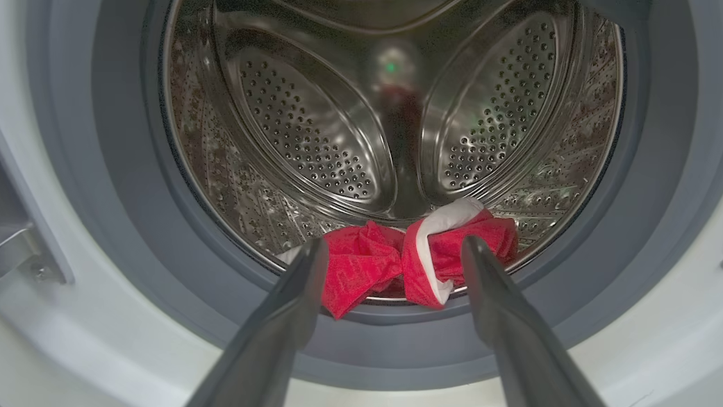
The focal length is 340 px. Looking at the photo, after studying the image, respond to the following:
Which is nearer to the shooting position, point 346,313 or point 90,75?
point 90,75

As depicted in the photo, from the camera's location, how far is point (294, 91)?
1.695 ft

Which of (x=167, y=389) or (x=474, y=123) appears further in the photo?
(x=474, y=123)

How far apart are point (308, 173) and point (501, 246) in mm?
373

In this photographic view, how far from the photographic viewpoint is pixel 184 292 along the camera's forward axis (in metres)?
0.22

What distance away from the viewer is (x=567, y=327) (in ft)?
0.68

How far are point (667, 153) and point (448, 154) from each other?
36.0cm

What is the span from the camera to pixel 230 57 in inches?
19.74

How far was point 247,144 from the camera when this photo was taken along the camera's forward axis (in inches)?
21.69

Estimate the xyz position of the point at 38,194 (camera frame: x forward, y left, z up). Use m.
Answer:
(0.185, 0.168, 0.004)

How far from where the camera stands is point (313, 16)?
45.9 cm

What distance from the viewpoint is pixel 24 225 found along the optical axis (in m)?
0.19

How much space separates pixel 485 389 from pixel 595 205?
0.16 metres

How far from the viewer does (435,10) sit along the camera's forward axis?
42.5 cm

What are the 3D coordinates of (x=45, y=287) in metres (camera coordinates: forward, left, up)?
(0.218, 0.196, -0.052)

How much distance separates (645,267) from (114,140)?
29.4cm

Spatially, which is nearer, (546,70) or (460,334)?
(460,334)
